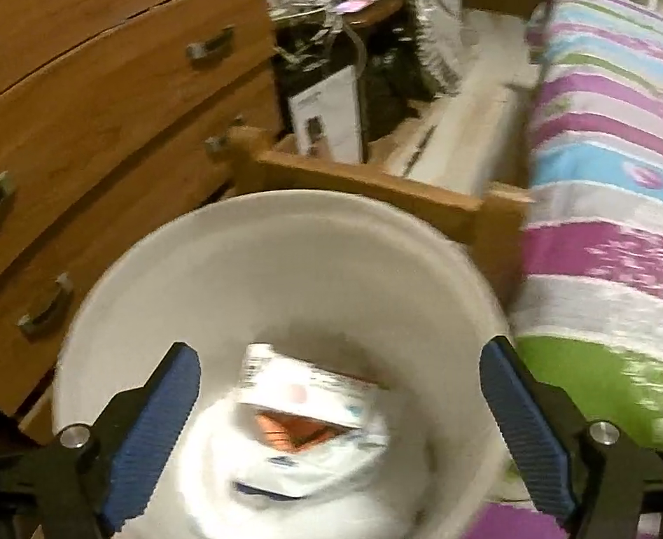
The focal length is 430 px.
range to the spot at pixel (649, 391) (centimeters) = 18.1
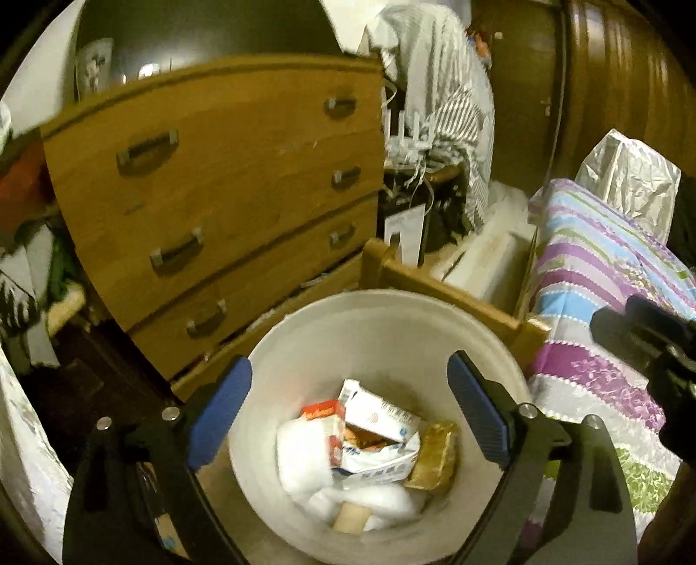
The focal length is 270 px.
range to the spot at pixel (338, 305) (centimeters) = 26.4
